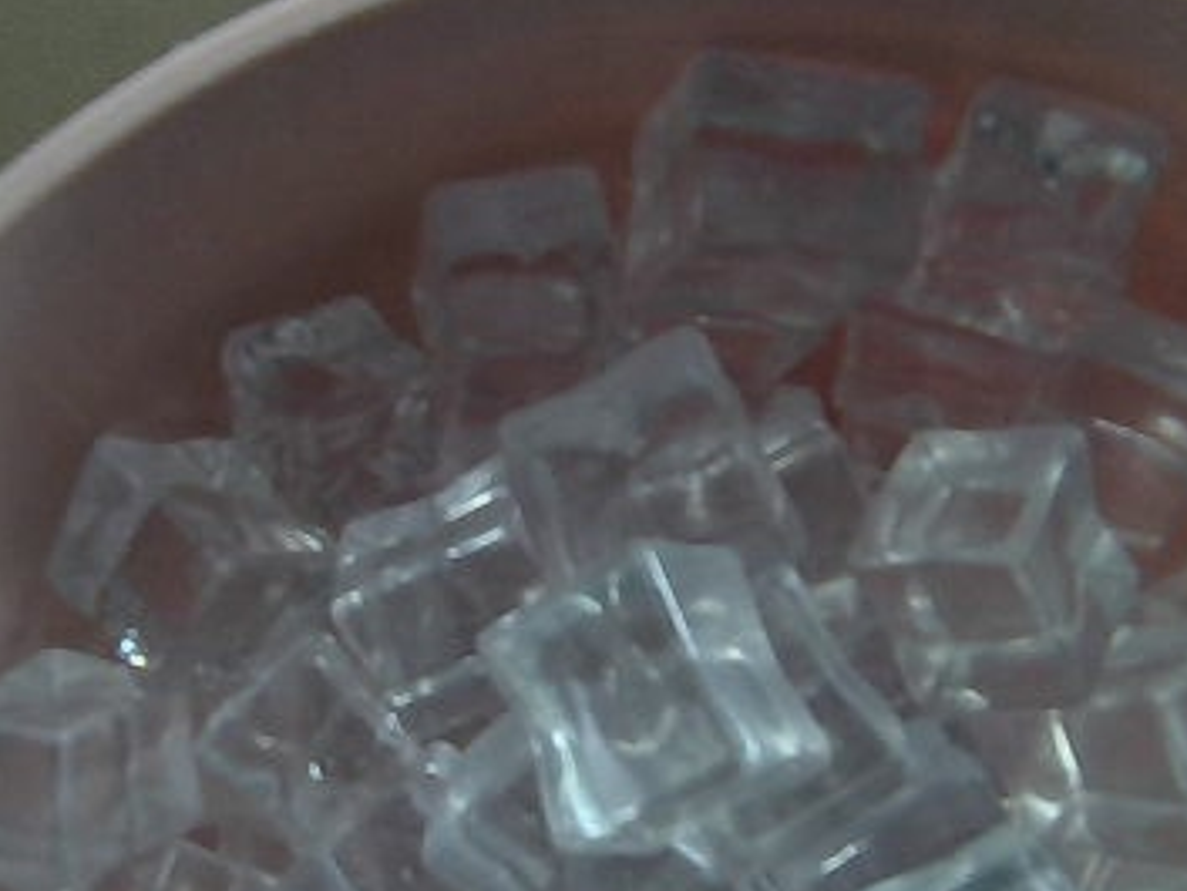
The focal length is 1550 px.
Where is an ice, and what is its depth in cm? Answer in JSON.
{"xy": [55, 768], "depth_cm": 17.0}
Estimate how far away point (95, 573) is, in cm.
17.5
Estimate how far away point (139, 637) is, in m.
0.176
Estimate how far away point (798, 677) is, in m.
0.164
